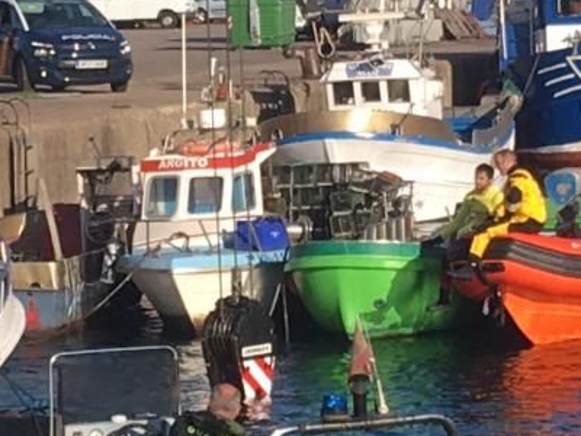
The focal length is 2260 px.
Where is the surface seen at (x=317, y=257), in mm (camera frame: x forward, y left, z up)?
(22635, -269, -400)

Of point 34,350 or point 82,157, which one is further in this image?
point 82,157

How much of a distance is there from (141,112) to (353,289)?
7.84 m

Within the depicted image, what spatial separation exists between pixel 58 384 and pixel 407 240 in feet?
37.2

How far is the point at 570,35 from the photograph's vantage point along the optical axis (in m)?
39.2

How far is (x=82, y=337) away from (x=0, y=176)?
3.06 metres

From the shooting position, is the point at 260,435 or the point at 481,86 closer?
the point at 260,435

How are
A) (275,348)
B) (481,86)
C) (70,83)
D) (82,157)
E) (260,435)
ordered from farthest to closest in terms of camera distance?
(481,86), (70,83), (82,157), (275,348), (260,435)

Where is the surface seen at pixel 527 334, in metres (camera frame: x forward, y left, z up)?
(22.09, -2.32, -1.14)

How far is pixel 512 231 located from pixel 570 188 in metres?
2.21

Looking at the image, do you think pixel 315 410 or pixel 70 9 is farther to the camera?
pixel 70 9

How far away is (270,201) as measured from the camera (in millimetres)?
24791

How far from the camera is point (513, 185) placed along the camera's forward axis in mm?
22712

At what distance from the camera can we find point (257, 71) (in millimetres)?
39626

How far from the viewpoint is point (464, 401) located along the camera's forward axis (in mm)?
19841

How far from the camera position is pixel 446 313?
2299 cm

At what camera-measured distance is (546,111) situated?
119 feet

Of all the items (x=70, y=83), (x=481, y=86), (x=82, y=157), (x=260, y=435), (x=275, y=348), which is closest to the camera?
(x=260, y=435)

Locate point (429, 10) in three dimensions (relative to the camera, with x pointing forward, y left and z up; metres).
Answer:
(47.52, -2.93, 4.37)

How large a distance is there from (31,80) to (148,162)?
1003 centimetres

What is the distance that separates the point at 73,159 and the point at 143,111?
8.03ft

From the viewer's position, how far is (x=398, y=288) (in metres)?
22.8

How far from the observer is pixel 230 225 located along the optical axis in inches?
921
